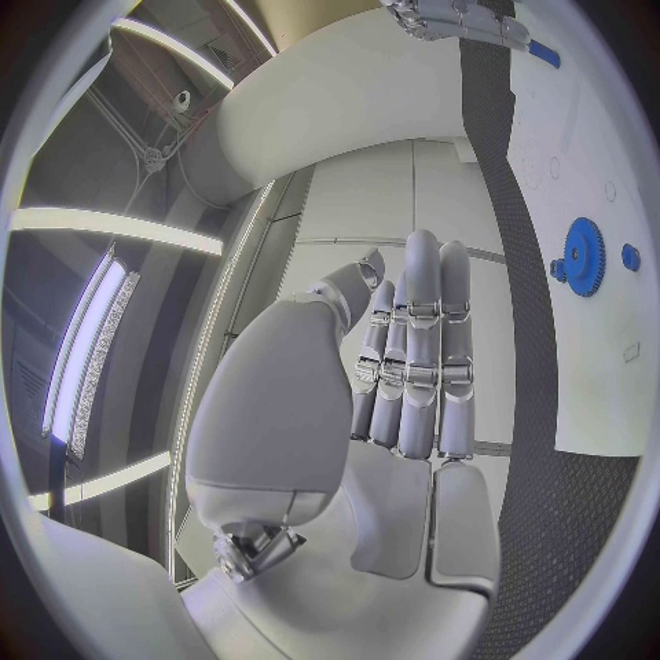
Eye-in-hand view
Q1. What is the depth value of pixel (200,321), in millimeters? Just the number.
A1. 1292

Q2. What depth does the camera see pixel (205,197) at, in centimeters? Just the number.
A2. 147.5

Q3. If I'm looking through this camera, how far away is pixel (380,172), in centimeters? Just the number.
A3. 123.3

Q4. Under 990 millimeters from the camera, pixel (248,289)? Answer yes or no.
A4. no

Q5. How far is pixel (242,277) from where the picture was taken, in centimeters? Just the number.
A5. 180.1

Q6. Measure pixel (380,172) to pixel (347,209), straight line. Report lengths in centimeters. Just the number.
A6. 39.2

